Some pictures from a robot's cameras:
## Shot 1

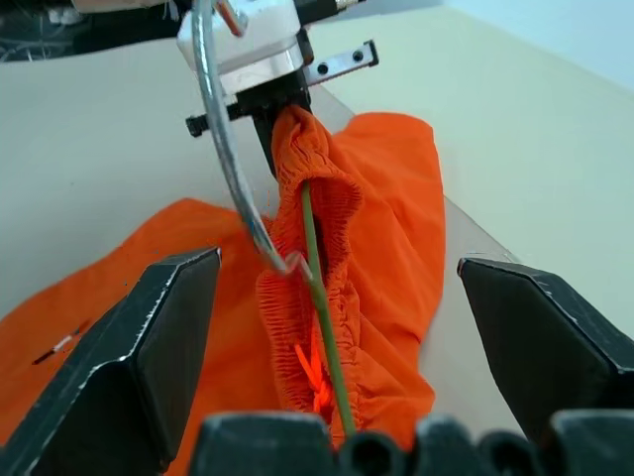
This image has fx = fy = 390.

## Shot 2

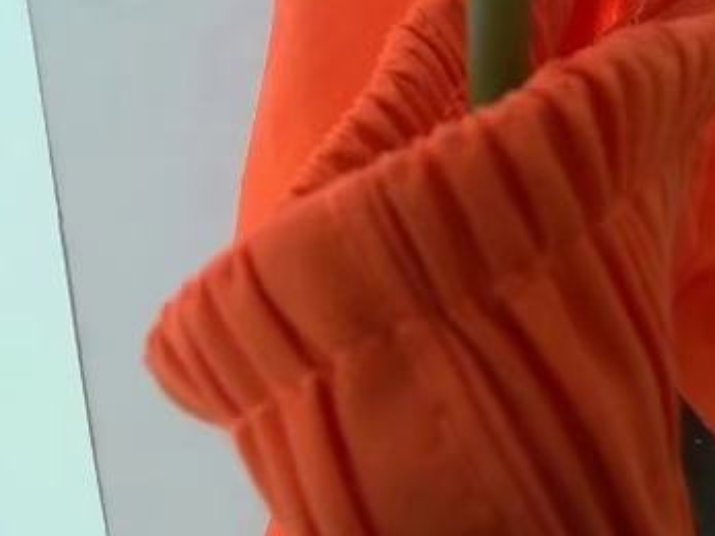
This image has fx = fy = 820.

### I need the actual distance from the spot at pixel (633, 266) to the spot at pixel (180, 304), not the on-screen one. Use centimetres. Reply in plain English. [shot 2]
Roughly 4.2 centimeters.

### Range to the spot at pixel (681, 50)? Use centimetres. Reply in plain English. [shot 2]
Its depth is about 7.5 centimeters.

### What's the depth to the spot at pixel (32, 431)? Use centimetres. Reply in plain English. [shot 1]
Somewhere near 5.1 centimeters.

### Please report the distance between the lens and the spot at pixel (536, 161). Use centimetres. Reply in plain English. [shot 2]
7.1 centimeters from the camera.

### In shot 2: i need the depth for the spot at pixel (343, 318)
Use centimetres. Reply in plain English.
It's 7.1 centimeters away.

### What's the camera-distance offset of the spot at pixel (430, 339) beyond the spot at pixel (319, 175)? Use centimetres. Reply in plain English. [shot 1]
Looks like 8.5 centimeters.

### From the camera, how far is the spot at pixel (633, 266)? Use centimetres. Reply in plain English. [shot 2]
7.5 centimeters.

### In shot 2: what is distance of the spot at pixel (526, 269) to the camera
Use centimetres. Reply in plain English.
It's about 7.2 centimeters away.

